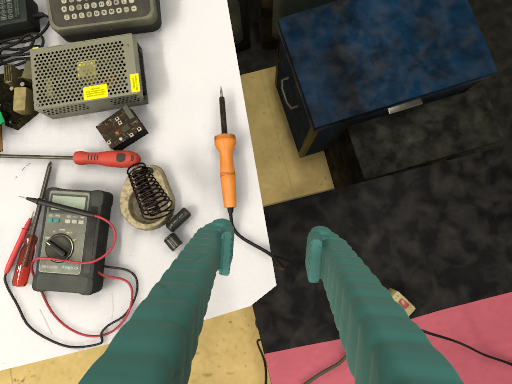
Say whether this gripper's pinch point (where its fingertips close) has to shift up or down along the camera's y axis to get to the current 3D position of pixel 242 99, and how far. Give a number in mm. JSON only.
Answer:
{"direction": "up", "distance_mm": 205}

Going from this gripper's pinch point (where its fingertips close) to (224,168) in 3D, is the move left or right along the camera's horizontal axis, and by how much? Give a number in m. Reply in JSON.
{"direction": "left", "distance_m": 0.060}

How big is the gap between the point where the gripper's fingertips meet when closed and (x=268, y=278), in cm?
19.3

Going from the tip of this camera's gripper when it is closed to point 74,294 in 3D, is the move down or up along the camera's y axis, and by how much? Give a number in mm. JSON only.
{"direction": "down", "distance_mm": 104}

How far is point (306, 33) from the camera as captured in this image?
0.888 metres

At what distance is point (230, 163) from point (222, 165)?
1.2 centimetres

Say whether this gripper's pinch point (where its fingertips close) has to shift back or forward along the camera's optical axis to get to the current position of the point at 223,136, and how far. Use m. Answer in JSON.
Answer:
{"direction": "forward", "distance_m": 0.170}

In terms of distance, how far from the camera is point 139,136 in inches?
19.58

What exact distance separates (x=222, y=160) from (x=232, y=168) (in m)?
0.019

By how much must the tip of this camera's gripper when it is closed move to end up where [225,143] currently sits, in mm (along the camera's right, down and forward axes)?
(-59, -127, 170)

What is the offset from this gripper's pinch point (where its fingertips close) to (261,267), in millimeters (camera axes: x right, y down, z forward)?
(-5, 61, 178)

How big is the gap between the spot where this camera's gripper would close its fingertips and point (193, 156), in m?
0.256

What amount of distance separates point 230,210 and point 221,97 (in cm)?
17.7

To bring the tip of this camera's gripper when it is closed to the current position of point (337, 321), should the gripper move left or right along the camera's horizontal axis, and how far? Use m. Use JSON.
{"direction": "right", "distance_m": 0.032}

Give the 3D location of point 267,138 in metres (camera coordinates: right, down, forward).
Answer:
(0.047, -0.218, 1.269)

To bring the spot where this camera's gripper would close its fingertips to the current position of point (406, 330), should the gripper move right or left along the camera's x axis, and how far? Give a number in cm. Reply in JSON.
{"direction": "right", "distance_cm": 4.2}

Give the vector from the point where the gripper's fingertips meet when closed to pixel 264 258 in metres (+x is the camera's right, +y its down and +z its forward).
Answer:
(0.000, 0.048, 0.180)

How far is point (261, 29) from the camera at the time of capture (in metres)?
1.181

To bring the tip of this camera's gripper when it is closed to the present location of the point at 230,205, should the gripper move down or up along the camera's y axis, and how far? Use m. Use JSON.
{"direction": "up", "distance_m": 0.034}

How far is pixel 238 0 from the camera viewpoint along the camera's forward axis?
3.338 ft
